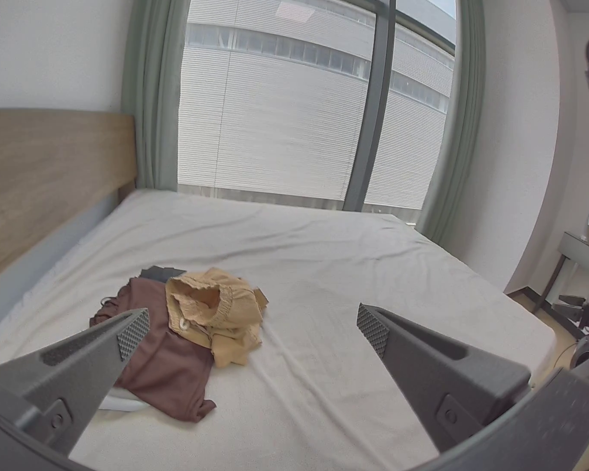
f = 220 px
viewer distance to point (383,62) (meters)	1.33
point (389,182) distance from viewpoint (meters)	1.79
point (135,63) distance from viewpoint (meters)	0.82
range to point (285,72) (meters)	1.27
